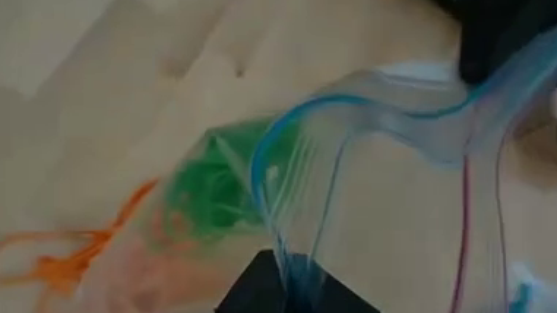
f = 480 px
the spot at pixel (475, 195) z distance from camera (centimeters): 48
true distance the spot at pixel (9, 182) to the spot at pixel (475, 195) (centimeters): 42
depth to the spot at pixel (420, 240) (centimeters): 43
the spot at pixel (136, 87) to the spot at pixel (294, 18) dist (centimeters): 18
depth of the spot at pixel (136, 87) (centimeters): 38
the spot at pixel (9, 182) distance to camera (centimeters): 31
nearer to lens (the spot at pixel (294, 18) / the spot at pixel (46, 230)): spot at pixel (46, 230)
